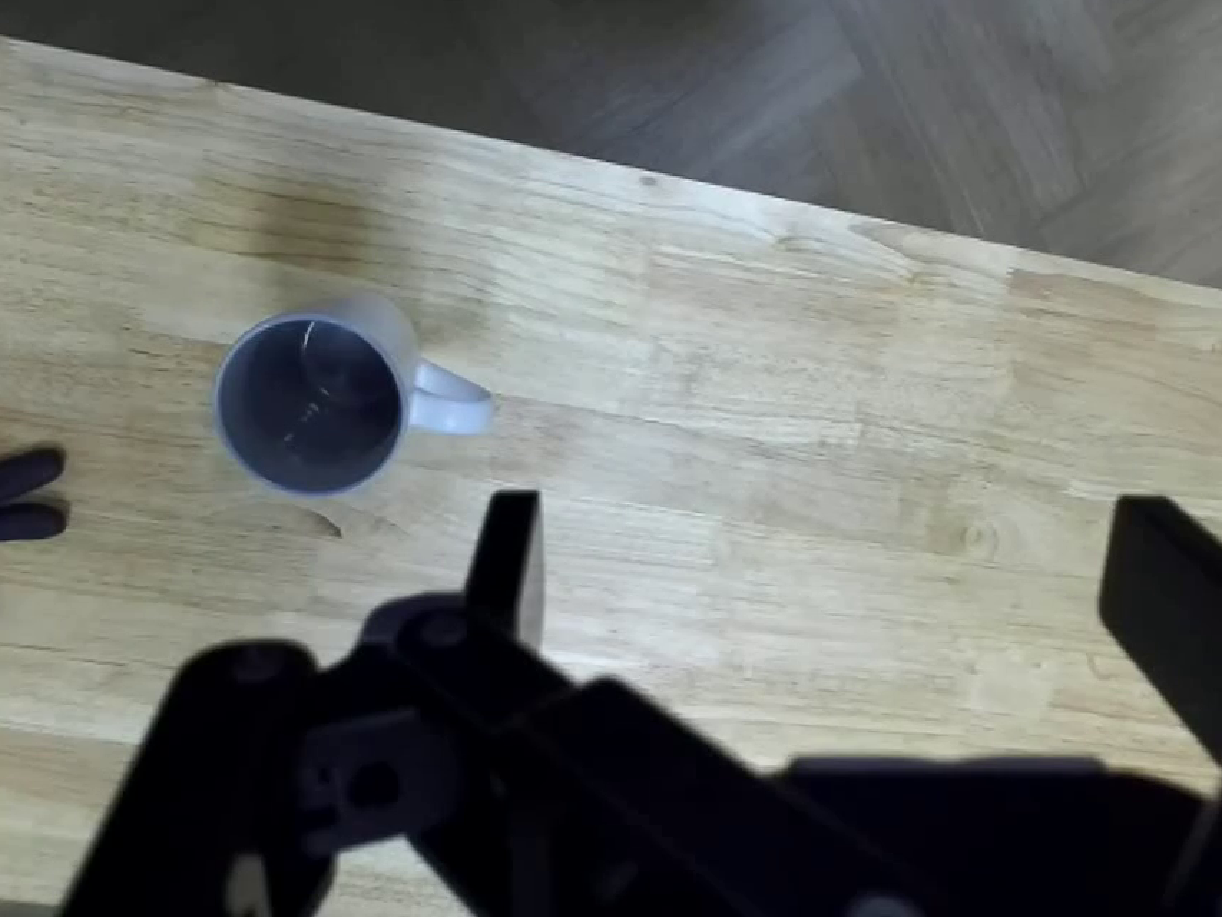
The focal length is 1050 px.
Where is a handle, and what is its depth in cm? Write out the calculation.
Position in the image: (451, 403)
Endpoints: (415, 393), (491, 406)
Size in pixels = √((491 − 415)² + (406 − 393)²) = 77 px
Real size ≈ 3.7 cm
Distance = focal length × real size ÷ size in pixels = 1050 × 3.7 ÷ 77 = 50.5 cm
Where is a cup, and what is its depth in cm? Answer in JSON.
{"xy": [324, 384], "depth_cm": 57.9}
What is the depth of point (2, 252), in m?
0.556
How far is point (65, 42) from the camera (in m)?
1.165
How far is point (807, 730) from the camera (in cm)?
67.3
